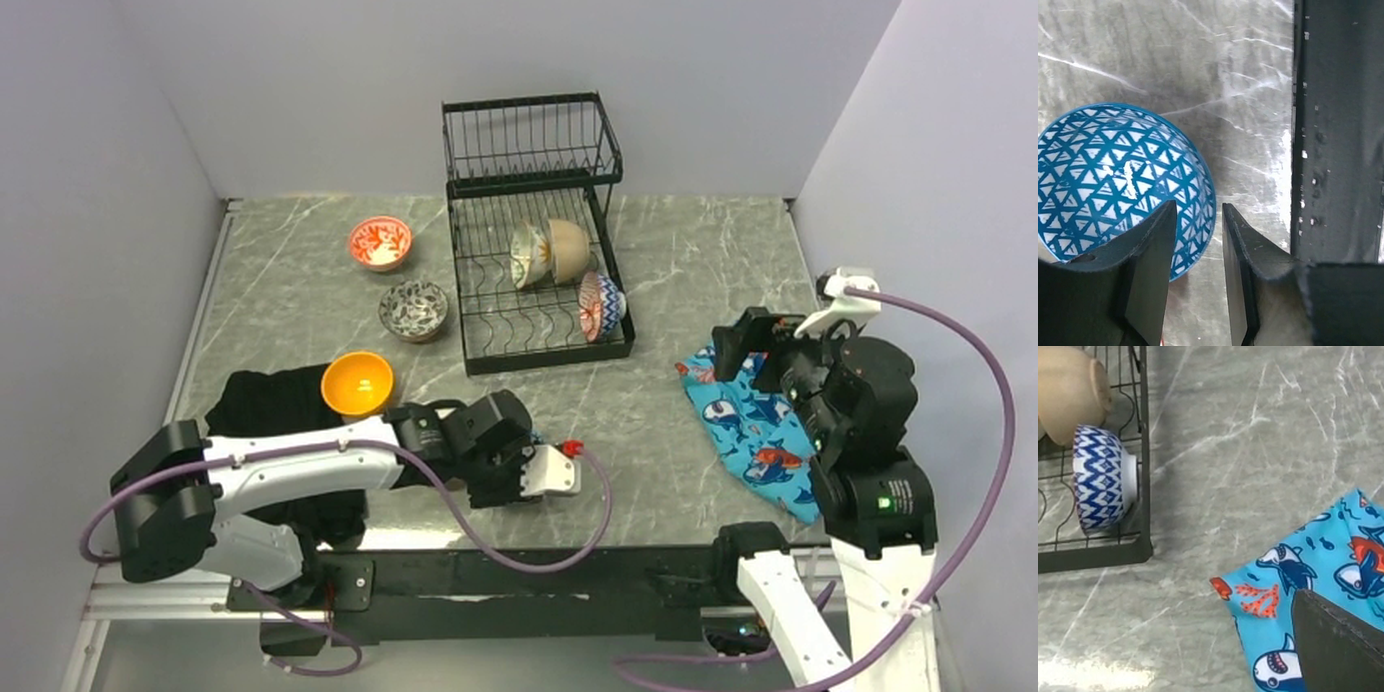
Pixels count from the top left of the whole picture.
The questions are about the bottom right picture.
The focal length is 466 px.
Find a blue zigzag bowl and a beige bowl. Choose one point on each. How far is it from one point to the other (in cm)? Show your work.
Blue zigzag bowl: at (1102, 476), depth ≈ 43.9 cm
Beige bowl: at (1069, 390), depth ≈ 49.8 cm
Offset across the image ≈ 11.1 cm
Depth offset = 49.8 - 43.9 = 5.9 cm
Straight-line distance = √(offset across the image² + depth offset²) = √(11.1² + 5.9²) = 12.6 cm
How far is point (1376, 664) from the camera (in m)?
0.086
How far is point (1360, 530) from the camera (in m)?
0.447
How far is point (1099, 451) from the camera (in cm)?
44.2
